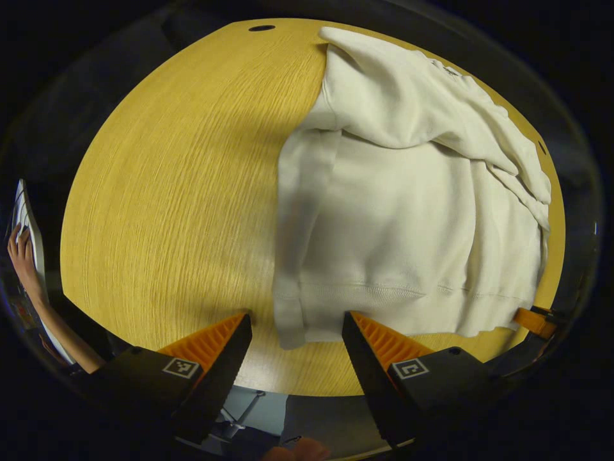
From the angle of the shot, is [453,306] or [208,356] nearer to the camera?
[208,356]

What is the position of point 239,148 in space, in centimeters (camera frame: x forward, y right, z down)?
(14.5, -5.3, -7.5)

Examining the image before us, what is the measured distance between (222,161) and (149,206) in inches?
3.15

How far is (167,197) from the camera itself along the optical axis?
0.140 meters

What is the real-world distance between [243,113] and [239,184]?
0.260ft

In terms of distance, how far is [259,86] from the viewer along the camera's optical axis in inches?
5.87

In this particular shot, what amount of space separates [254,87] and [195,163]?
0.344 feet

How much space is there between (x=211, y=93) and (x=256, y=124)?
0.259 ft

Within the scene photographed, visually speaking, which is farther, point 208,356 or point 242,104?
point 242,104

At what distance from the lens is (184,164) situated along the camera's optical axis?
0.467 ft

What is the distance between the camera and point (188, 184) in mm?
142

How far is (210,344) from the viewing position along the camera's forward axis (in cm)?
7.5

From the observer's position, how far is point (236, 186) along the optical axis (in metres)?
0.144

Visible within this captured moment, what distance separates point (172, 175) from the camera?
141mm

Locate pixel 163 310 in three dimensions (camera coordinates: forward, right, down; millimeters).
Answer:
(137, -129, 80)

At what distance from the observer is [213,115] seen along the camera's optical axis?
0.145 metres

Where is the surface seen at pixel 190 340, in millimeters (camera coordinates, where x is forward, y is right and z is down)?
(75, -57, 61)

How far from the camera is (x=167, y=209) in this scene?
14.0 cm

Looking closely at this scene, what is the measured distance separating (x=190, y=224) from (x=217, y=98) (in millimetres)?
142

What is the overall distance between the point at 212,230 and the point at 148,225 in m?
0.066
